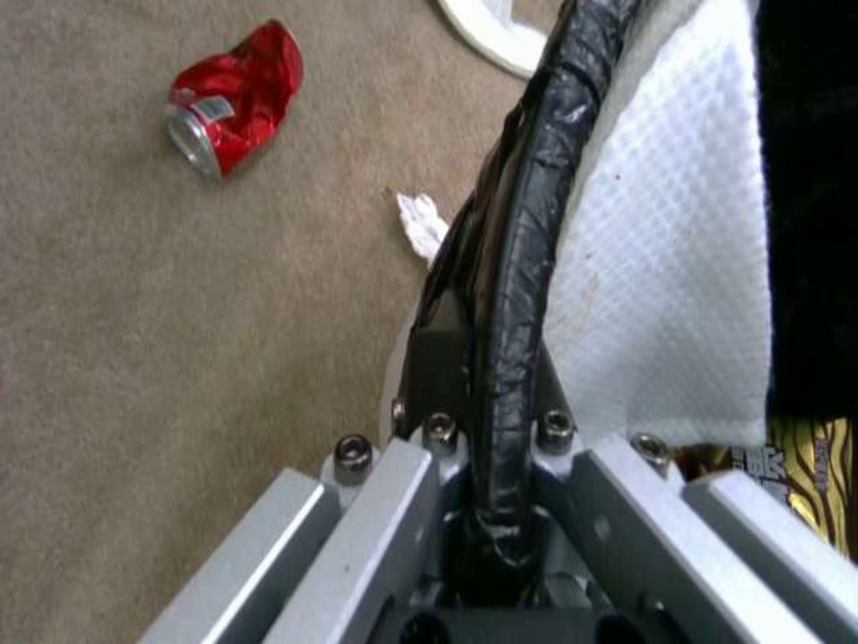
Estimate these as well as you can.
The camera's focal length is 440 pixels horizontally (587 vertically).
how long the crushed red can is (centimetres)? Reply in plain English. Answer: 12.9 cm, roughly.
